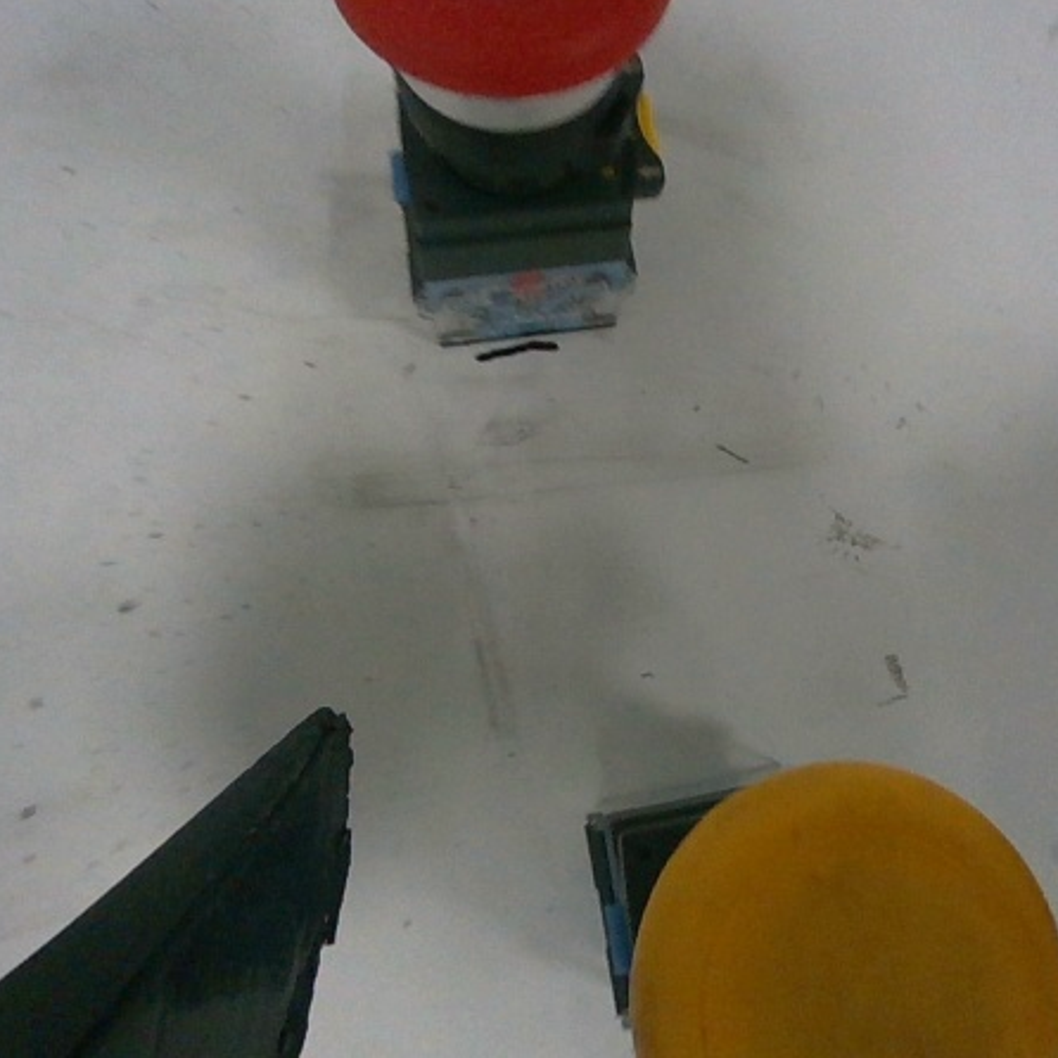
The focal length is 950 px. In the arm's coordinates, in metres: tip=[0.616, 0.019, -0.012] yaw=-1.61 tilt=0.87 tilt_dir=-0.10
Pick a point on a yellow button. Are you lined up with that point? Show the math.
Yellow button: pixel (848, 919)
Going straight down, the gripper lands at: (642, 753)
Error right in the picture ≈ 0.010 m
Error up in the picture ≈ -0.019 m
Picture right, in the arm's axes = (cos(yaw), sin(yaw)) = (cos(-1.61), sin(-1.61)) = (-0.039, -0.999)
Picture up, in the arm's axes = (-sin(yaw), cos(yaw)) = (0.999, -0.039)
Move = error right · picture right + error up · picture up = 0.010 · (-0.039, -0.999) + (-0.019) · (0.999, -0.039) = (-0.019, -0.009) m
New position = tip + move = (0.616, 0.019) + (-0.019, -0.009) = (0.597, 0.010) m
Length of the move = √((-0.019)² + (-0.009)²) = 0.021 m
Lined up (within 0.02 m)? 0.021 ≥ 0.02, so no
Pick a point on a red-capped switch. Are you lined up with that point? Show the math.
Red-capped switch: pixel (506, 86)
Going straight down, the gripper lands at: (642, 753)
Error right in the picture ≈ -0.024 m
Error up in the picture ≈ 0.064 m
Picture right, in the arm's axes = (cos(yaw), sin(yaw)) = (cos(-1.61), sin(-1.61)) = (-0.039, -0.999)
Picture up, in the arm's axes = (-sin(yaw), cos(yaw)) = (0.999, -0.039)
Move = error right · picture right + error up · picture up = -0.024 · (-0.039, -0.999) + 0.064 · (0.999, -0.039) = (0.065, 0.021) m
New position = tip + move = (0.616, 0.019) + (0.065, 0.021) = (0.681, 0.040) m
Length of the move = √(0.065² + 0.021²) = 0.068 m
Lined up (within 0.02 m)? 0.068 ≥ 0.02, so no
